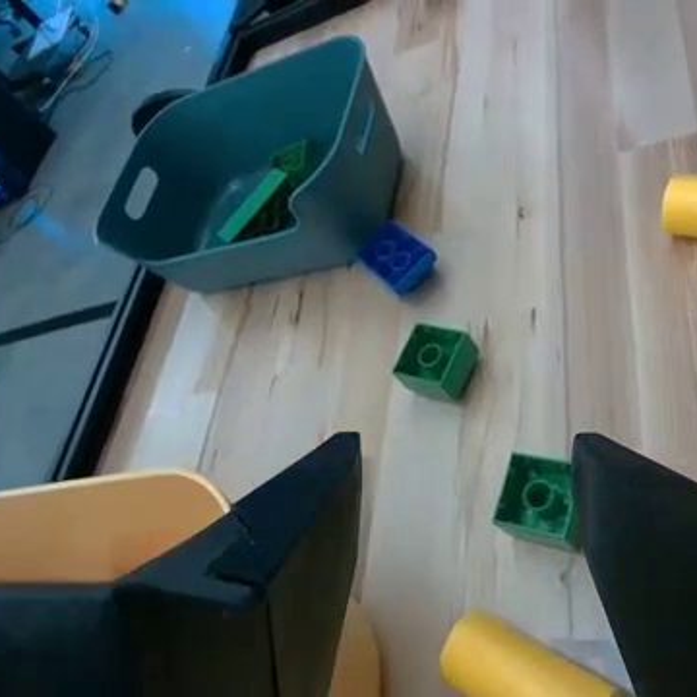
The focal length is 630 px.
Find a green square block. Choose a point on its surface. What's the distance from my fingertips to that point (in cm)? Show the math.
Where the fingertips would meet: pixel (472, 463), depth ≈ 11.0 cm
Green square block: pixel (436, 361), depth ≈ 31.9 cm
Ahead = object depth − fingertip depth = 31.9 − 11.0 = 20.9 cm
Right of the fingertips ≈ 0.1 cm
Down from the fingertips ≈ -1.5 cm
Distance = √(ahead² + right² + down²) = √(20.9² + 0.1² + (-1.5)²) = 21.0 cm
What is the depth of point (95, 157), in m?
3.228
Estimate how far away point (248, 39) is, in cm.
65.3
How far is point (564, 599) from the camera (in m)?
0.256
